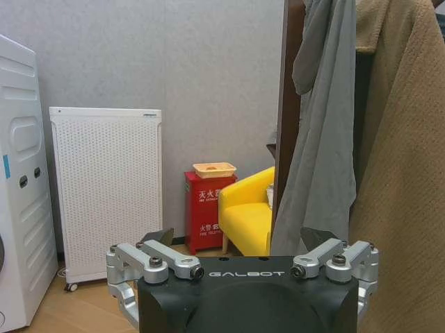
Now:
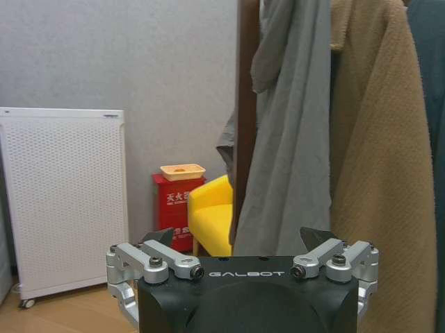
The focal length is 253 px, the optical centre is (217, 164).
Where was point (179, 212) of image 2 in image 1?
[209, 209]
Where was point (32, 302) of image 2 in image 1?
[75, 286]
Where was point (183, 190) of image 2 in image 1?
[215, 188]
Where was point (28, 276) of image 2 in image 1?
[73, 262]
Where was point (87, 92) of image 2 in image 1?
[127, 93]
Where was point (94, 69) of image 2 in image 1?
[134, 71]
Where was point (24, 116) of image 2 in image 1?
[74, 115]
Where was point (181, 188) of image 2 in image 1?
[213, 186]
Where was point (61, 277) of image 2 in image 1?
[101, 266]
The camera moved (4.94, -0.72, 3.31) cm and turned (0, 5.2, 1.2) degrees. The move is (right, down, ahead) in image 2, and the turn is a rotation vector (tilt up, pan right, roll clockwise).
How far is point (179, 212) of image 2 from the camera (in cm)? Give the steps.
Same point in image 1: (209, 209)
Lens distortion: small
With the camera's turn undone = (209, 209) rotated by (0, -5.2, -1.2) degrees = (187, 210)
Disparity in x = 187 - 179 = 8 px, too small to triangulate
Estimated depth: about 147.9 cm
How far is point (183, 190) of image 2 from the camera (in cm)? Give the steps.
Same point in image 1: (215, 188)
Lens distortion: small
With the camera's turn undone = (215, 188) rotated by (0, -5.2, -1.2) degrees = (192, 188)
Disparity in x = 192 - 183 = 9 px, too small to triangulate
Estimated depth: about 146.0 cm
